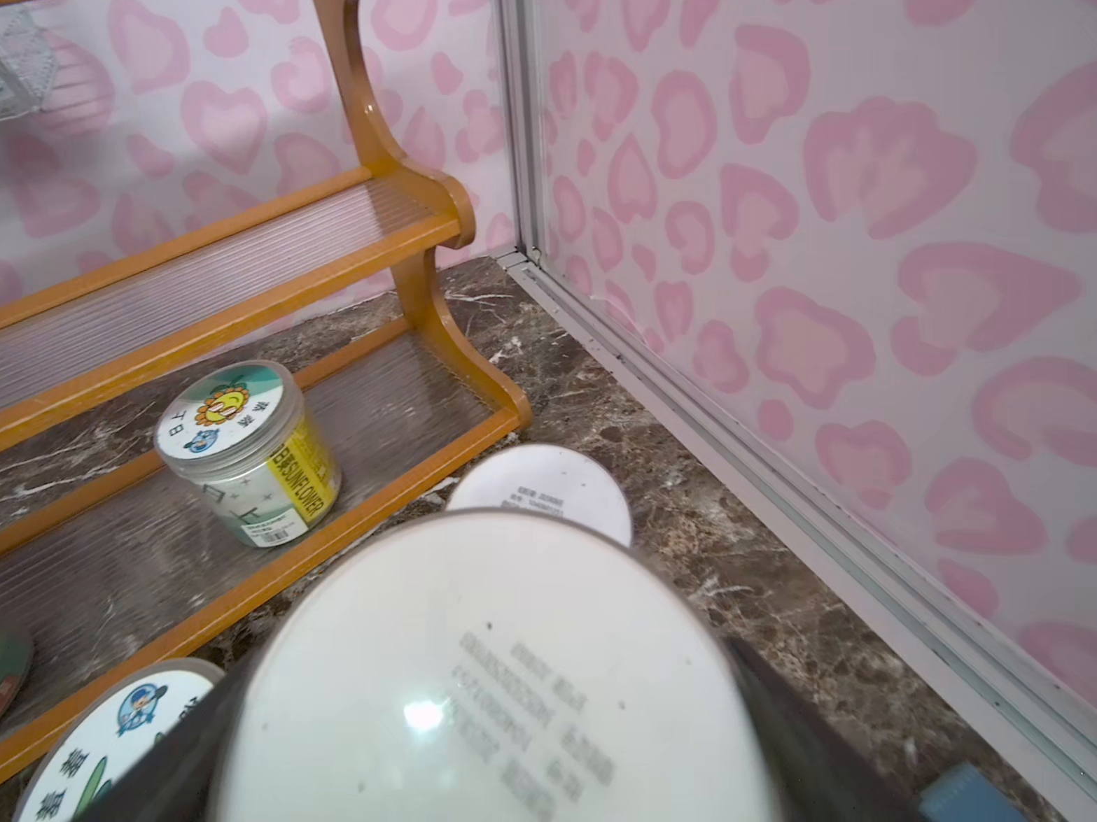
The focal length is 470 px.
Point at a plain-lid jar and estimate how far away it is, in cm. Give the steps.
Pixel: (474, 674)
Opposite edges: (257, 665), (729, 665)
Apparent size = 729 − 257 = 472 px
Real size ≈ 8.0 cm
Distance from the camera = focal length × real size / apparent size = 470 × 8.0 / 472 = 8.0 cm
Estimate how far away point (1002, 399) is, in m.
0.251
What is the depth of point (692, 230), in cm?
40.4
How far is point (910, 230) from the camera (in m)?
0.262
